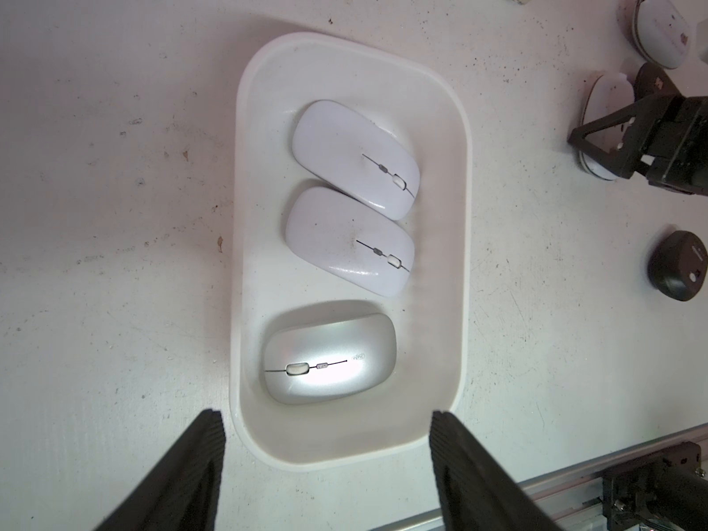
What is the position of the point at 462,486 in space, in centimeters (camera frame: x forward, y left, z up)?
(8.0, -2.8, -5.4)

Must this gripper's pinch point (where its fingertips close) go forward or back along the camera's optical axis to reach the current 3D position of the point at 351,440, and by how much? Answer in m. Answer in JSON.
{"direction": "forward", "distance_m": 0.105}

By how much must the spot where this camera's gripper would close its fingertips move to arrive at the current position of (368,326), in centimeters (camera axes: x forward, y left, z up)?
(14.3, -1.6, 0.4)

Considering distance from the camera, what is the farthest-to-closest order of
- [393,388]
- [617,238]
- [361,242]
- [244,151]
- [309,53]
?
1. [617,238]
2. [393,388]
3. [361,242]
4. [309,53]
5. [244,151]

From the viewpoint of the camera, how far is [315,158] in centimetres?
22.1

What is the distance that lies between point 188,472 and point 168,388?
17.0cm

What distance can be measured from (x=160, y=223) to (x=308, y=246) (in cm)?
10.4

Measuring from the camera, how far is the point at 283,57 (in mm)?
175

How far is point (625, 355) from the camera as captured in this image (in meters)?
0.402

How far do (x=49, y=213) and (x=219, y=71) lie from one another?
14.3 centimetres

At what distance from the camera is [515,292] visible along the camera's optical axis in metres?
0.328

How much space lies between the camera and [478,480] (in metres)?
0.072

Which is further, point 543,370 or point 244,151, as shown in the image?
point 543,370

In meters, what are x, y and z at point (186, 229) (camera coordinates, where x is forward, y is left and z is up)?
(0.206, 0.121, 0.024)

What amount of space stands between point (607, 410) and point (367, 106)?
1.462 ft

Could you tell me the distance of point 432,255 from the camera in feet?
0.816

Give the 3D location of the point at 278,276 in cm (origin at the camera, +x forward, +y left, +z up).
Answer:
(23.0, 6.0, -0.8)

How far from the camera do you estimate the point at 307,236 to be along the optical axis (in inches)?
8.56

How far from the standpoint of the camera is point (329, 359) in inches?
8.78

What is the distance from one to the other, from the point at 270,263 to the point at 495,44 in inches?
12.14

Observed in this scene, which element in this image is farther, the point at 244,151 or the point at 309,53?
the point at 309,53

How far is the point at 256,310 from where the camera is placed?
0.224 metres

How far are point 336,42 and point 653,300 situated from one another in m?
0.508

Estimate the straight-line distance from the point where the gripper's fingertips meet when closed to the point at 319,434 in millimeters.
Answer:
124

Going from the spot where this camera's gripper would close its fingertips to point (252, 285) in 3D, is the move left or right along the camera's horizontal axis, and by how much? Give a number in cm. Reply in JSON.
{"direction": "left", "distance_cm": 7.3}

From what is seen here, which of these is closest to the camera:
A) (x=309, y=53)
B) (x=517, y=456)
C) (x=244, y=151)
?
(x=244, y=151)

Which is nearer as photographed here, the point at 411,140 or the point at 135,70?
the point at 135,70
